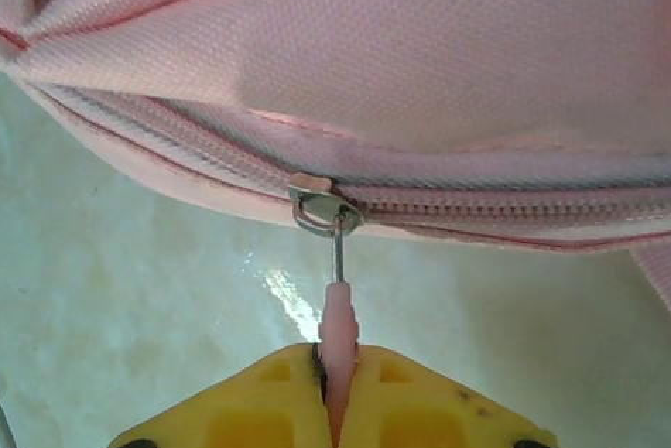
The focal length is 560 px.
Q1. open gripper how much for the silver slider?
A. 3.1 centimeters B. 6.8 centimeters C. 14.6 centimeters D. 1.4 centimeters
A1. D

